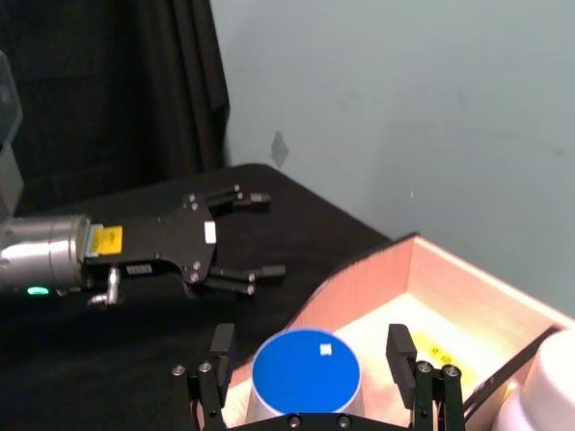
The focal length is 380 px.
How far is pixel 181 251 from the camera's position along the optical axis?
0.292 meters

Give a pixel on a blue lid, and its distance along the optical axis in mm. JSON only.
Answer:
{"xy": [306, 373], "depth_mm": 182}

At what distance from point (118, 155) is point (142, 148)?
6.0cm

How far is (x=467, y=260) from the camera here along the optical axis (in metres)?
0.441

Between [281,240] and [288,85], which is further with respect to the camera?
[288,85]

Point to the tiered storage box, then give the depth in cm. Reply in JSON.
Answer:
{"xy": [450, 275], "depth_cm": 26.7}

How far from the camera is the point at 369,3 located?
0.456 meters

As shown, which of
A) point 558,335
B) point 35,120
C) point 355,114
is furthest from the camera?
point 35,120

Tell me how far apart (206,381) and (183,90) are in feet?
2.706

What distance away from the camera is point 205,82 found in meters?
0.865

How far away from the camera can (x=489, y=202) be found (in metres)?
0.396

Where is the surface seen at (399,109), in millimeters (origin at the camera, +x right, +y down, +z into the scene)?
(138, -130, 463)

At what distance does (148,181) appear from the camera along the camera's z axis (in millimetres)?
930

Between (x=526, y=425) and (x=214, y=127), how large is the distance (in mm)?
892

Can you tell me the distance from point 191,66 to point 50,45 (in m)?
0.263

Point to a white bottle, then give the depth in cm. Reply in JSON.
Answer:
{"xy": [557, 390], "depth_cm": 11.7}

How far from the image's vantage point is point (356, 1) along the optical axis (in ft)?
1.547

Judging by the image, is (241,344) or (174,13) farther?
(174,13)

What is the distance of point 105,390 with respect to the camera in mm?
340

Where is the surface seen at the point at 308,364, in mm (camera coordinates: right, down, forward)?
(10, 74, 187)
